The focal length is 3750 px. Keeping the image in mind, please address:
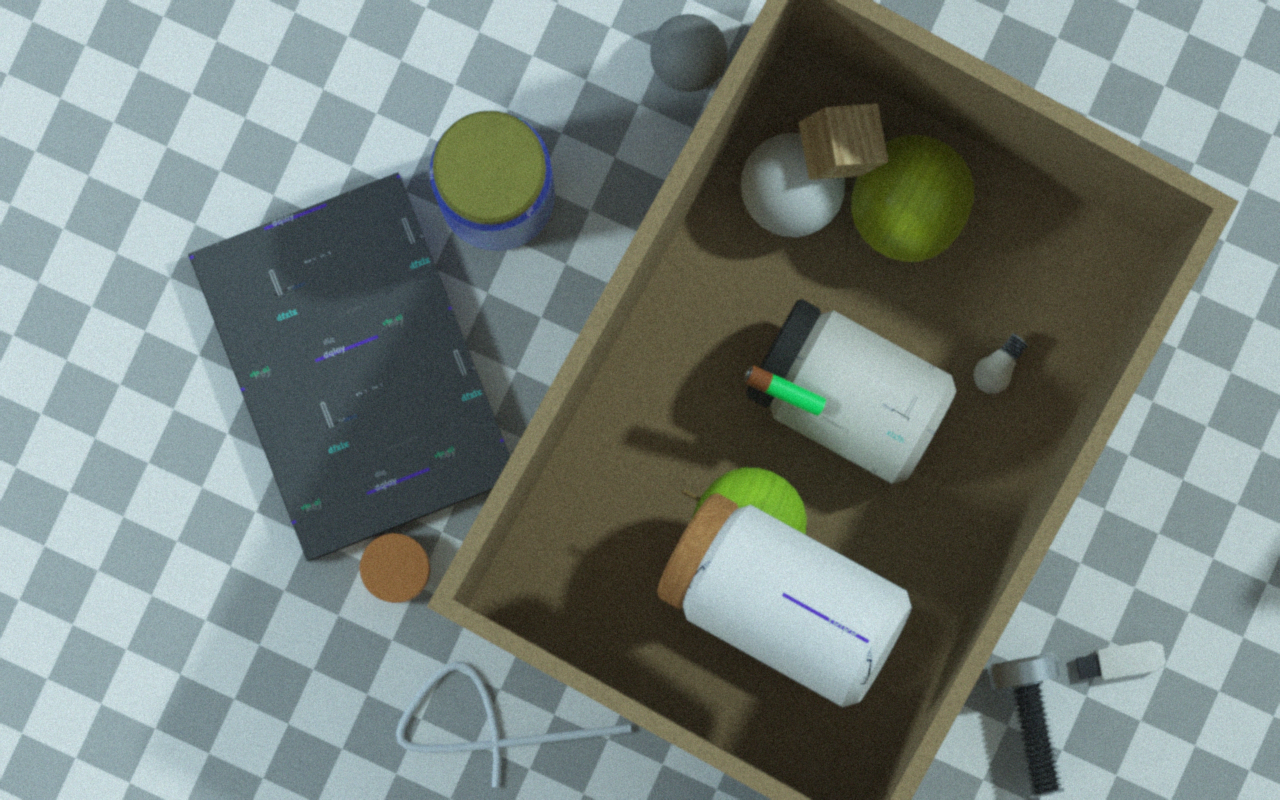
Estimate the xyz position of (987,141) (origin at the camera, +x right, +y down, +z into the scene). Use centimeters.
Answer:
(19.1, -14.2, 205.8)

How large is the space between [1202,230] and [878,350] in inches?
7.84

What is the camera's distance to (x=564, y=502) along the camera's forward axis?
2.06 meters

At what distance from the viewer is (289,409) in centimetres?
205.1

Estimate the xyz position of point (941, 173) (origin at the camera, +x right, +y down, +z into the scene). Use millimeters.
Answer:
(162, -121, 2009)

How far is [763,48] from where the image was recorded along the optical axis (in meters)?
1.94

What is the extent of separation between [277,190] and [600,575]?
0.913ft

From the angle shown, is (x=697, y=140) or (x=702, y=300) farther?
(x=702, y=300)

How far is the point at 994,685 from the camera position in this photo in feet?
6.66

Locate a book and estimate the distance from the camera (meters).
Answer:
(352, 366), 2.053 meters

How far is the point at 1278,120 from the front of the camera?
2079mm

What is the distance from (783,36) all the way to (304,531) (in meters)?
0.38

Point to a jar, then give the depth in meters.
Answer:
(493, 180), 1.959 meters

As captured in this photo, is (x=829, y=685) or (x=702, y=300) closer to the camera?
(x=829, y=685)

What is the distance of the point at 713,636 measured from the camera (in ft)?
6.74

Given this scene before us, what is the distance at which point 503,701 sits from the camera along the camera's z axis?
2.06 meters

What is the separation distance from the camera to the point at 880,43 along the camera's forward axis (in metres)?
1.96

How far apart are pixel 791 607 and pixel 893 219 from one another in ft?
0.79
